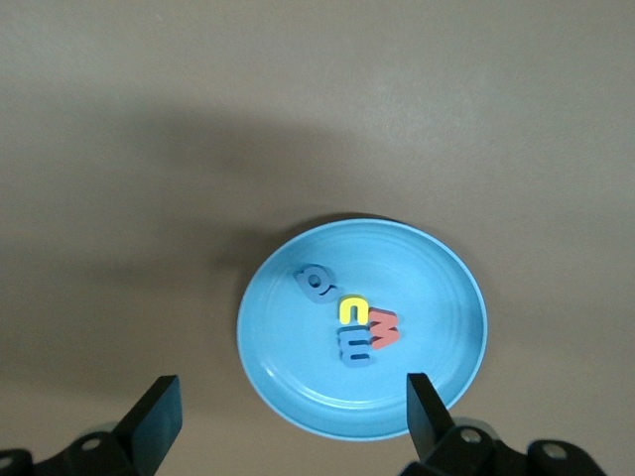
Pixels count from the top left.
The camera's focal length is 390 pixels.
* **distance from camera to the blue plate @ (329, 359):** 13.0 inches
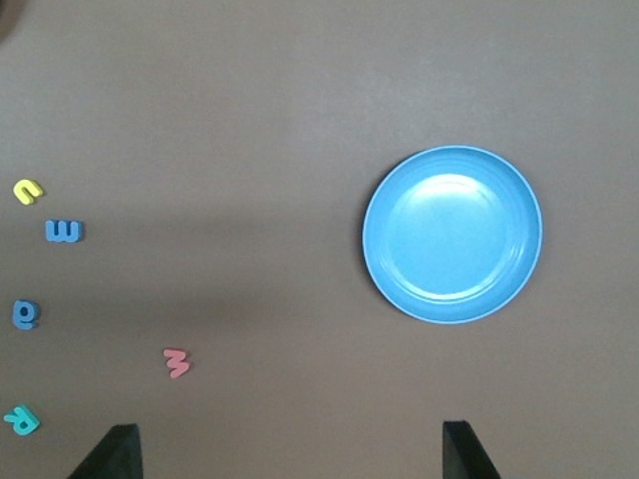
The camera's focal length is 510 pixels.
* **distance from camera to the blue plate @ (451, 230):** 22.7 inches
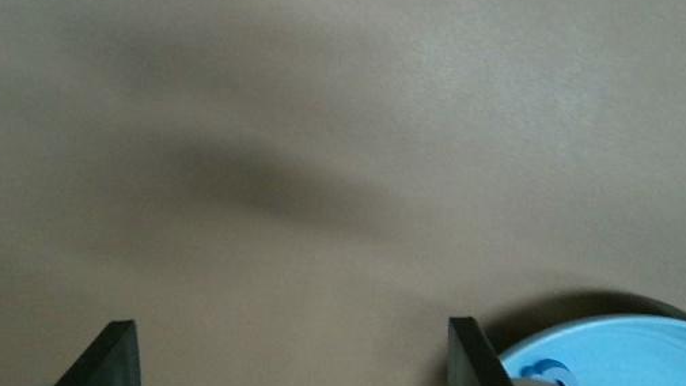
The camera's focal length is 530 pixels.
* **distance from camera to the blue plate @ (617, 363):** 10.6 inches
